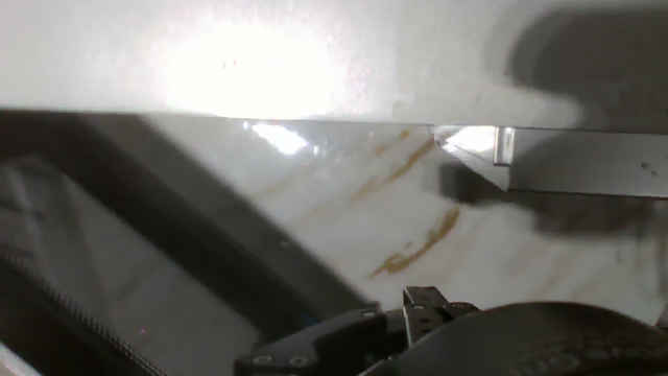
Prompt: which of the spot at <401, 17> and the spot at <574, 264> does the camera see from farther away
Response: The spot at <574, 264>.

Prompt: I want to know how far the spot at <507, 253> is from the camera.
Response: ~45.8cm.

Prompt: Which is the far one, the spot at <186, 205> or the spot at <201, 96>?
Response: The spot at <186, 205>.

Prompt: Under 20cm from the camera, the spot at <164, 173>?
Response: No.

Prompt: distance from the spot at <164, 173> to the spot at <507, 253>?
Response: ~34.6cm.

Prompt: Camera-to-spot at <433, 89> range?
Response: ~17.2cm.

Prompt: If you stretched a string from the spot at <186, 205> straight to the spot at <433, 89>, how long would it be?
Response: ~35.9cm.

